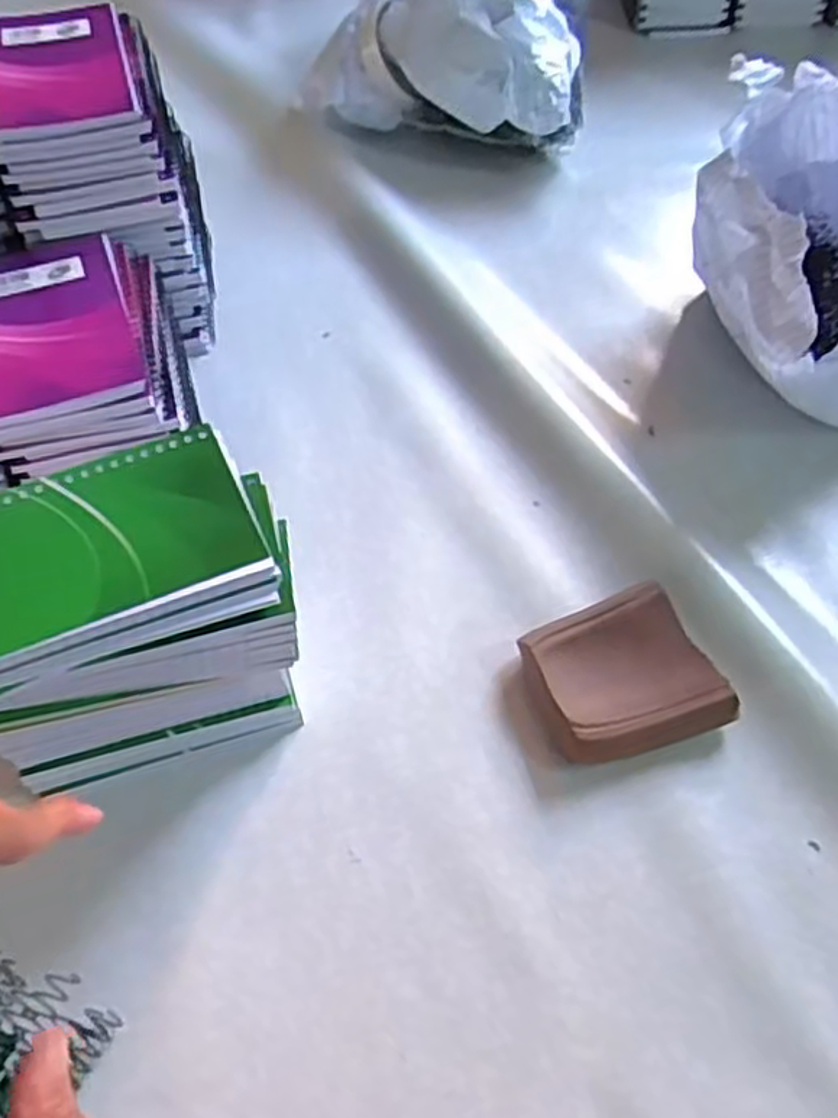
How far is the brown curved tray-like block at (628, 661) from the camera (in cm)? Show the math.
Edges: (545, 731), (711, 661)
True size ≈ 9.3 cm
Size in the image = √((711 - 545)² + (731 - 661)²) = 180 px
Focal length ≈ 910 px
Distance = focal length × true size / size in the image = 910 × 9.3 / 180 = 47.0 cm
